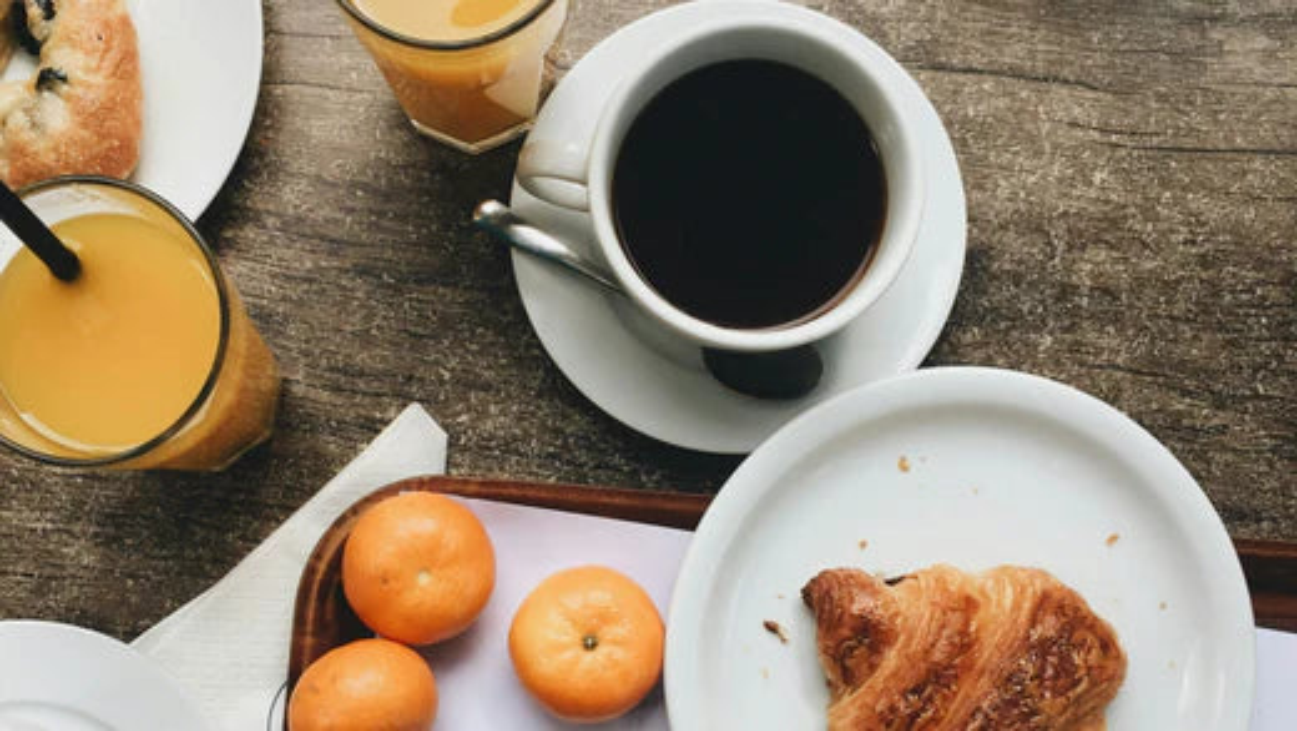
the small orange at pixel (587, 644) width estimate (cm) = 5
the metal spoon maximum length (cm) = 13
the black coffee width, estimated (cm) = 9
the white coffee cup aperture needed (cm) = 11
